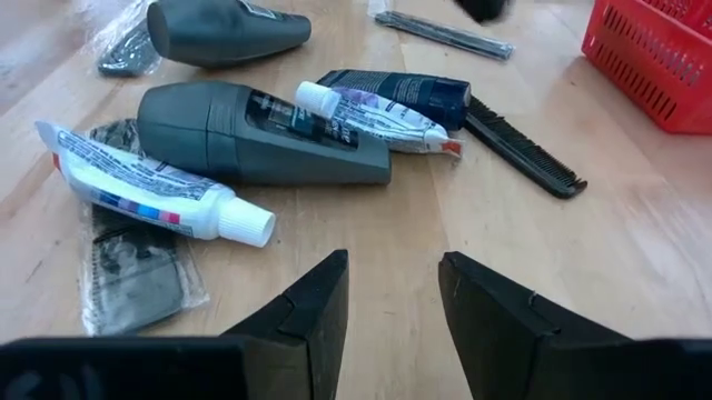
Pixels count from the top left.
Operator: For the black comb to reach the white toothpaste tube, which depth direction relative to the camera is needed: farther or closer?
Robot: closer
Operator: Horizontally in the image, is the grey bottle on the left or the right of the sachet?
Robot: right
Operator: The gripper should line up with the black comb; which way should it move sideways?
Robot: right
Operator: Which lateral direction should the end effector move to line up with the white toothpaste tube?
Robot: left
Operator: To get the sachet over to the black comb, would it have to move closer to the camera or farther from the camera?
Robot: farther
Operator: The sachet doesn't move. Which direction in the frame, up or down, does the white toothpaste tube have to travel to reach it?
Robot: down
